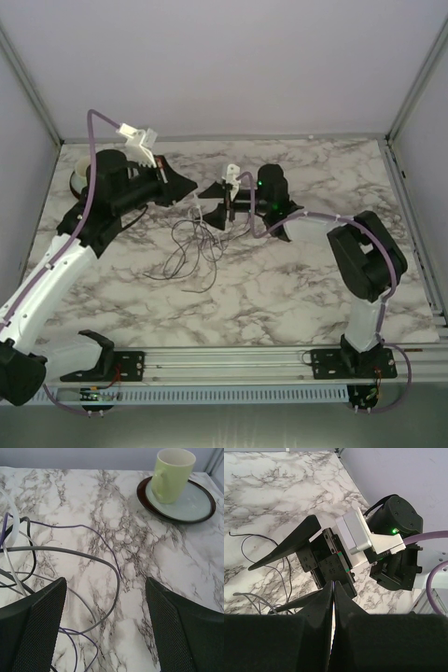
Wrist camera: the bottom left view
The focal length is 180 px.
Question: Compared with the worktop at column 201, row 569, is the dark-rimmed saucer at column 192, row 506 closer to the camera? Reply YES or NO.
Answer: NO

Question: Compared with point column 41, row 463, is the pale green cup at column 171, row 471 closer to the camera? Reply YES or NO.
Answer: YES

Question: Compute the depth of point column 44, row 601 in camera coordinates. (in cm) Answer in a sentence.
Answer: The range from the camera to point column 44, row 601 is 9.7 cm.

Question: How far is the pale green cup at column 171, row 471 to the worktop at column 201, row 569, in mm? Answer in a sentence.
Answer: The pale green cup at column 171, row 471 and the worktop at column 201, row 569 are 214 mm apart.

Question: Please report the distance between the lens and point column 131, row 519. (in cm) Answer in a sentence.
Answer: Point column 131, row 519 appears at a camera distance of 44.8 cm.

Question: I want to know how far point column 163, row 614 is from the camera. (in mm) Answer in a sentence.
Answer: Point column 163, row 614 has a depth from the camera of 86 mm.

